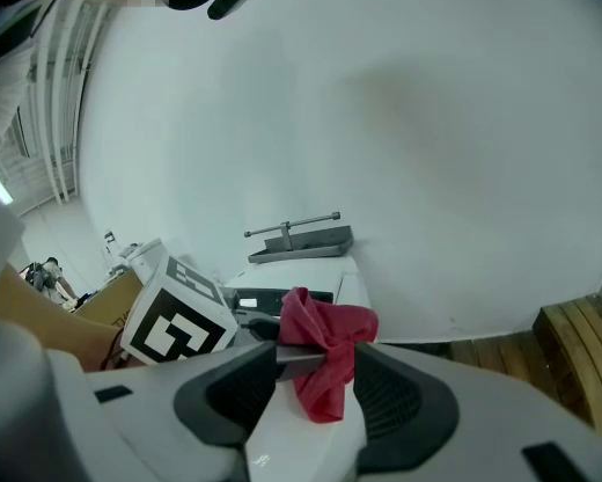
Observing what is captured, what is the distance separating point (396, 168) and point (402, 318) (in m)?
0.465

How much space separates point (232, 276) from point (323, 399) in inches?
27.41

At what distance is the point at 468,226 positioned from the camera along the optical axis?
0.328m

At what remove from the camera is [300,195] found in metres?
0.483

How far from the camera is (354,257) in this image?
0.489m

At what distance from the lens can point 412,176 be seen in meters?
0.349

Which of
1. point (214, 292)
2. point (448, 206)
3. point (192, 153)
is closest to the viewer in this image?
point (214, 292)

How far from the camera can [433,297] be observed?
1.414ft

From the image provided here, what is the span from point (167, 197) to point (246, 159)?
0.543 metres

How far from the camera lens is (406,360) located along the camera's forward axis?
0.064 m

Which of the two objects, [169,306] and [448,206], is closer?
[169,306]

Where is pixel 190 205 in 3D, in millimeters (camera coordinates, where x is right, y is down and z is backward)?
(-477, -158, -690)

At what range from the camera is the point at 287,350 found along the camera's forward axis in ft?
0.528

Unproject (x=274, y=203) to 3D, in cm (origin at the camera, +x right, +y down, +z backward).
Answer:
(-7.9, -11.4, -52.6)

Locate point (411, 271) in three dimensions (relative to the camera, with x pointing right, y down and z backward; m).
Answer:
(0.312, 0.083, -0.435)

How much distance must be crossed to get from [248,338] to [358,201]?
1.279ft

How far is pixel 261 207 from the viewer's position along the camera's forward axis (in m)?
0.553

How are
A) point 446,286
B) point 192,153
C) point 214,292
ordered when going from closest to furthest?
point 214,292 → point 446,286 → point 192,153

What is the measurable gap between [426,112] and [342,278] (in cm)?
40.1

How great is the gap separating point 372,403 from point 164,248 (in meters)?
0.971

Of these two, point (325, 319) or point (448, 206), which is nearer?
point (325, 319)

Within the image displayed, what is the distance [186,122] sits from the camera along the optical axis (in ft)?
1.714

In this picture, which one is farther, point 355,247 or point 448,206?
point 355,247
